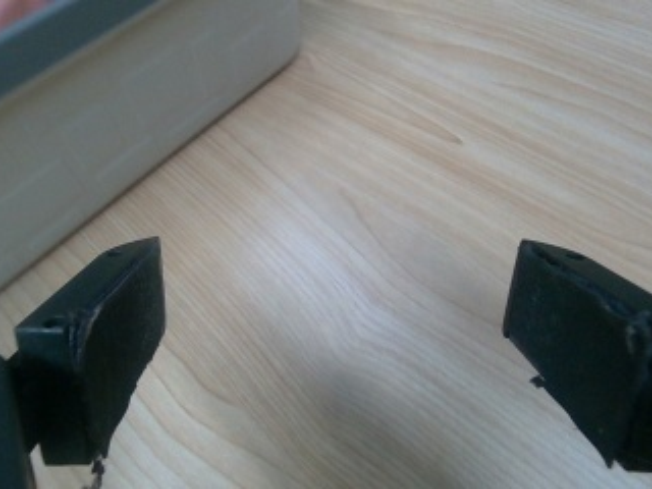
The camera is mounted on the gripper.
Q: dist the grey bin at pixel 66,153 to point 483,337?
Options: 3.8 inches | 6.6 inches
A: 6.6 inches
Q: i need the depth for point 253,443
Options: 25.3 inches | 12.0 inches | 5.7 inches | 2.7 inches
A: 5.7 inches
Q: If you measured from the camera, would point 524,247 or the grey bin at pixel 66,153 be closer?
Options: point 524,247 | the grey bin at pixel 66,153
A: point 524,247
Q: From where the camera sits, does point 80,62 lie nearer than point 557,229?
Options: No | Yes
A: Yes
